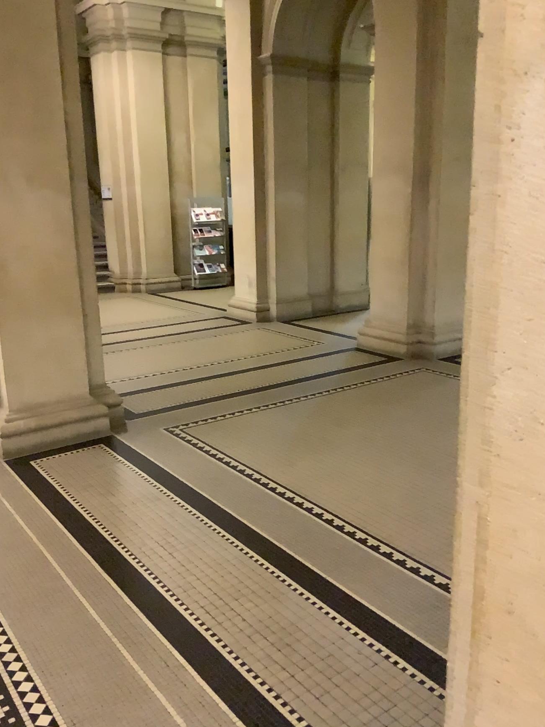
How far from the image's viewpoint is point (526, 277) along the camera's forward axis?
0.96 m

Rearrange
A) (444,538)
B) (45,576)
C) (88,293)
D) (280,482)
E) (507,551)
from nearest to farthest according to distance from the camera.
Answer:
1. (507,551)
2. (45,576)
3. (444,538)
4. (280,482)
5. (88,293)

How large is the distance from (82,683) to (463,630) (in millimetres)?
1562

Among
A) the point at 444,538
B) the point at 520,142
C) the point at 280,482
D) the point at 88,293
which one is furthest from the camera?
the point at 88,293

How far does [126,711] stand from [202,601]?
61 cm

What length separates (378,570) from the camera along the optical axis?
2.90 metres

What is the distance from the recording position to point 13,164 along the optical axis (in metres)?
4.02

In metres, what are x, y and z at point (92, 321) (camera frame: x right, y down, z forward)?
(-1.27, -0.30, 4.70)

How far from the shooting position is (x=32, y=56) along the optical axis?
3984 millimetres

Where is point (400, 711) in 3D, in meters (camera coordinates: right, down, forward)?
(0.40, 1.09, 2.11)

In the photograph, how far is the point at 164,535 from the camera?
3.23 meters

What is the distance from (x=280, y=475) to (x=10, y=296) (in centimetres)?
204

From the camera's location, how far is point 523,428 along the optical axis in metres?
1.01

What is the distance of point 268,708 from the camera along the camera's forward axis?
2.13 meters

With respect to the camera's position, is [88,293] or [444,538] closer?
[444,538]

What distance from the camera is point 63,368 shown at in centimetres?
449

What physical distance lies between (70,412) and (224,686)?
2684 millimetres

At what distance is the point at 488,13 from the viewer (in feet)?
3.43

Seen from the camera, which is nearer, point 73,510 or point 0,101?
point 73,510

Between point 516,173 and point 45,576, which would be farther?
point 45,576

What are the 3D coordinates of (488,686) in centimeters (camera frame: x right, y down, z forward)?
(37, 55, 116)

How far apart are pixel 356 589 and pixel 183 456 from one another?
1.74 m

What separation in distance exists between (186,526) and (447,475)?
1547mm
